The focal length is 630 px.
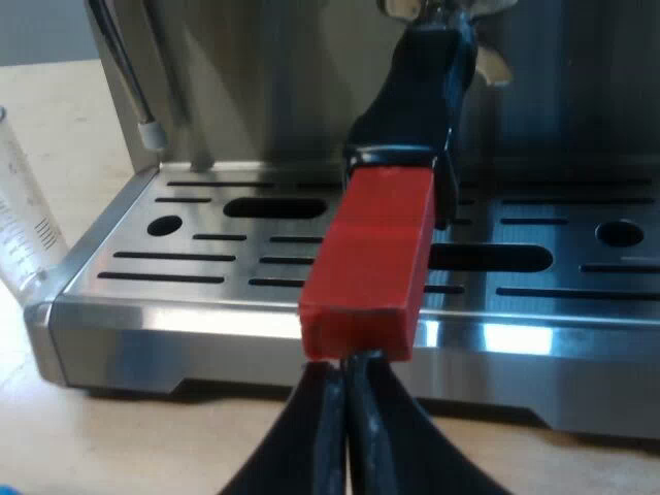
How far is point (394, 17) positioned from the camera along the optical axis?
0.754 ft

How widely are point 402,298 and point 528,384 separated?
5.99 inches

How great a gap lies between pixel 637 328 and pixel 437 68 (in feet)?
0.412

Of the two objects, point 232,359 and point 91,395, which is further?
point 91,395

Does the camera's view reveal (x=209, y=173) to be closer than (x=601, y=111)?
No

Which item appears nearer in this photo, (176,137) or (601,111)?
(601,111)

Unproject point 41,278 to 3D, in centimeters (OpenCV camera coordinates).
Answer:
(-17.7, 1.2, 37.8)

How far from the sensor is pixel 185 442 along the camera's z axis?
0.293m

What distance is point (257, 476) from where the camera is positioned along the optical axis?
0.074 metres

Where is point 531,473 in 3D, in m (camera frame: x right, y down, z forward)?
(0.077, 0.087, 0.256)

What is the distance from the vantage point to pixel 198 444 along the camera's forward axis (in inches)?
11.49

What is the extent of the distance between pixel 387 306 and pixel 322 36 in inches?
9.03

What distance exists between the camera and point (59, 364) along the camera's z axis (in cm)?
30.3

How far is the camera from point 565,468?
0.837 ft

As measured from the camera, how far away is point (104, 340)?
0.951 ft

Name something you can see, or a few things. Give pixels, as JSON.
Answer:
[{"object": "measuring glass", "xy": [21, 207]}]

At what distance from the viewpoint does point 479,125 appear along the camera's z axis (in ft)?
1.043

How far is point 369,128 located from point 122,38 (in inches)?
9.17
